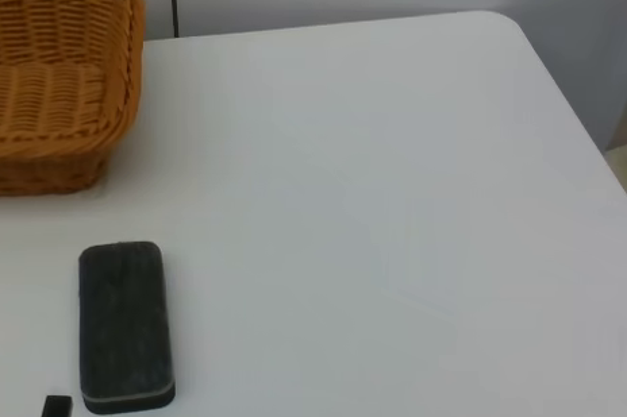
Query: Is the black case at [126, 360] too wide to fit between gripper fingers opened all the way to 2 cm? (Y/N)
Result: Y.
Query: If we moved the black case at [126, 360] instead of the camera, which way sideways would it need to go to be horizontally centred in the photo?
Result: Right.
